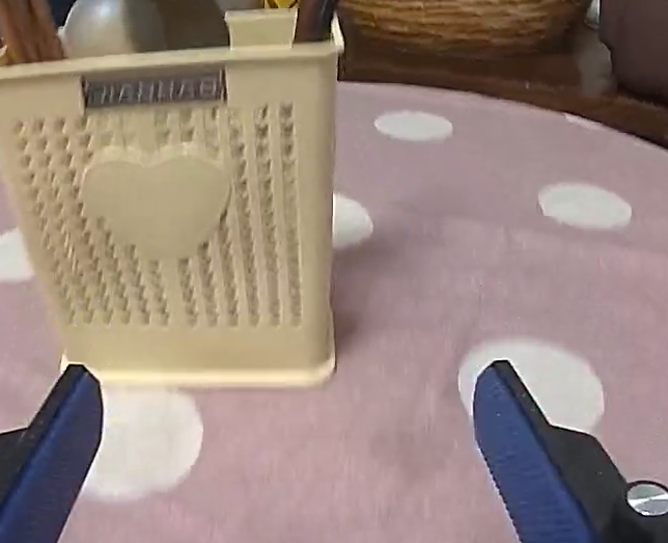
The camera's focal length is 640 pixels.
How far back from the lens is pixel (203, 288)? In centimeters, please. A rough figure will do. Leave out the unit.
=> 26
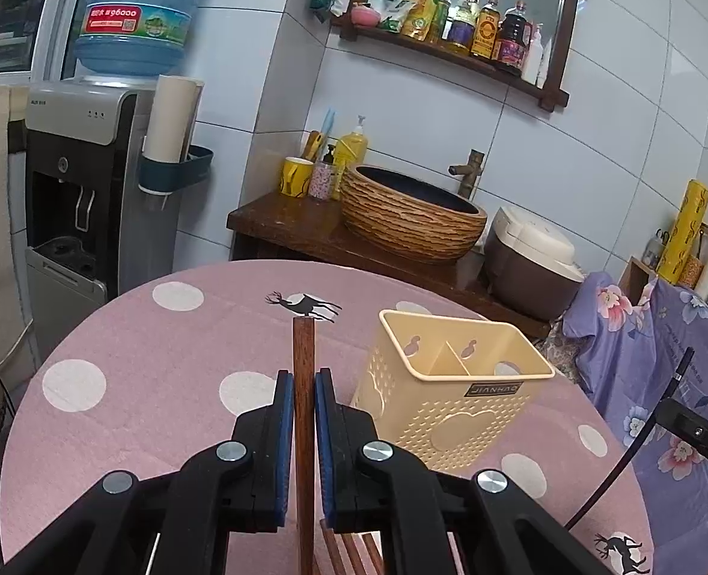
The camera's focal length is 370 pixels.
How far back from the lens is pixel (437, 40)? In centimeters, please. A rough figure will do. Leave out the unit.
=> 88
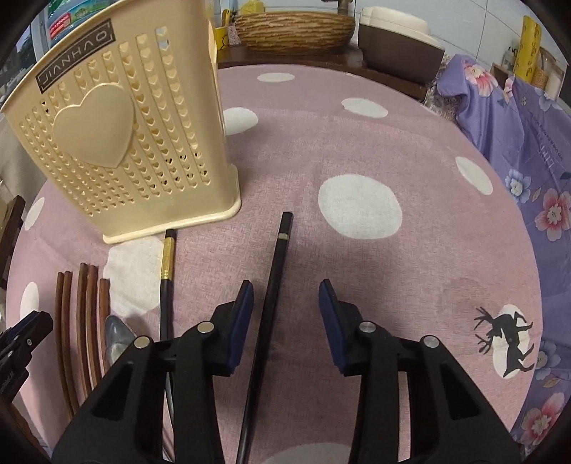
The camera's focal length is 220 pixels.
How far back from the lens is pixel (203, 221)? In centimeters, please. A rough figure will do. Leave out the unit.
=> 15
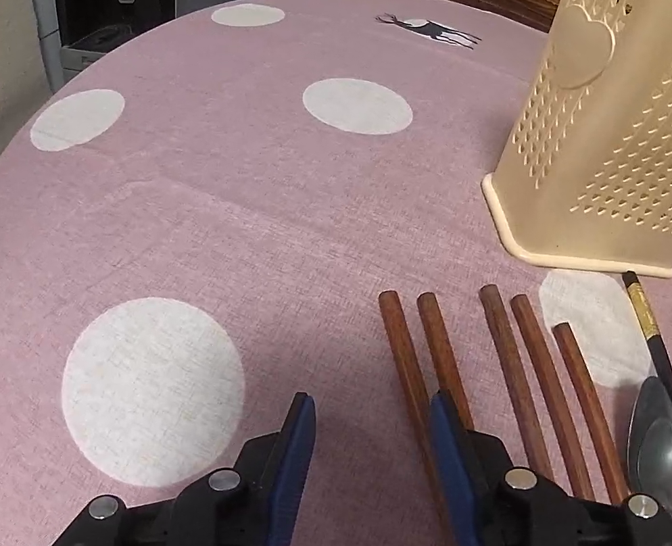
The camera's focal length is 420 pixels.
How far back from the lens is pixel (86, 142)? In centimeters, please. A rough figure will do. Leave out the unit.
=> 20
